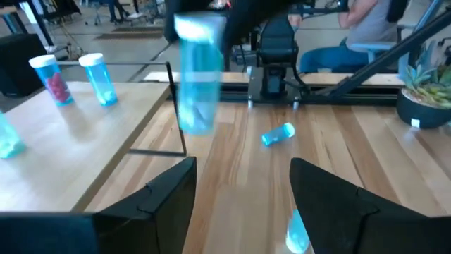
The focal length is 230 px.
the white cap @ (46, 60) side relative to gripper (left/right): left
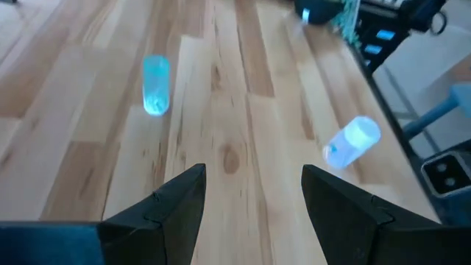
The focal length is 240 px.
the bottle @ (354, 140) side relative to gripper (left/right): right
